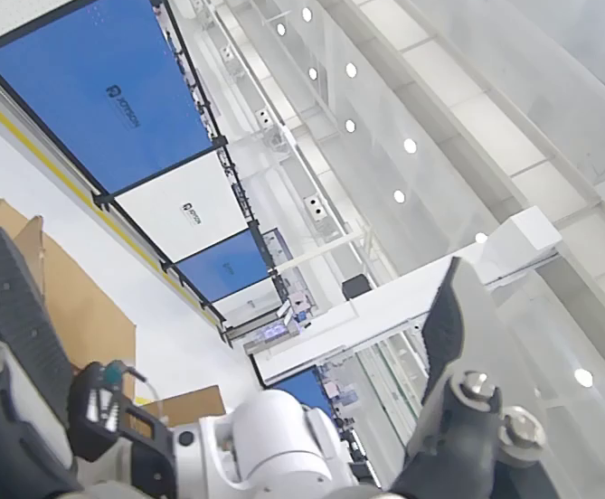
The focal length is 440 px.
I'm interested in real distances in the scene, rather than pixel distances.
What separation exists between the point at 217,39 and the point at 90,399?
874.3 cm

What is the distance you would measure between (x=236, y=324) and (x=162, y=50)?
4.313 metres

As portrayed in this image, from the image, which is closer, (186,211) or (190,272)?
(186,211)

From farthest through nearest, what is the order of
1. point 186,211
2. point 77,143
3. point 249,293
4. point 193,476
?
1. point 249,293
2. point 186,211
3. point 77,143
4. point 193,476

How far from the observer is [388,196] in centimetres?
792.0

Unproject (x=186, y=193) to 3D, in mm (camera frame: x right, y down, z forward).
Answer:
(-978, -479, 3609)

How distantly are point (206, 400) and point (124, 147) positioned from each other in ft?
9.144

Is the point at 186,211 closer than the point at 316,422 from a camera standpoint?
No

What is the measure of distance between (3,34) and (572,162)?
592.5cm

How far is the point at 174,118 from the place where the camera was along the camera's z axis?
2923 millimetres

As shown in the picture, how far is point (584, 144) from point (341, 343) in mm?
3792

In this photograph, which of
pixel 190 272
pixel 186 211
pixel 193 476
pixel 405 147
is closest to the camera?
pixel 193 476

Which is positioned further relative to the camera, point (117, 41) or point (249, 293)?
point (249, 293)

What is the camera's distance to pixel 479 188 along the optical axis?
6225mm

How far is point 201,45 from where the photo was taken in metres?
7.798

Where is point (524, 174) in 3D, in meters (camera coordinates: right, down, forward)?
(2.667, -0.909, 5.632)

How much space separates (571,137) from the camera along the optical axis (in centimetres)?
540.9

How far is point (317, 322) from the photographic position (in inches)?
253.99

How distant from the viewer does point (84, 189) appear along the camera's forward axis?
305.8 centimetres

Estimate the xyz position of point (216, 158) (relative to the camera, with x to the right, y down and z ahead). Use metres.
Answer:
(-0.676, -0.731, 3.399)

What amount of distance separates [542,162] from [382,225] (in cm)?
273.5

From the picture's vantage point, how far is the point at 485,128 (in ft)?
19.182

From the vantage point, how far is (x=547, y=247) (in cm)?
529.8
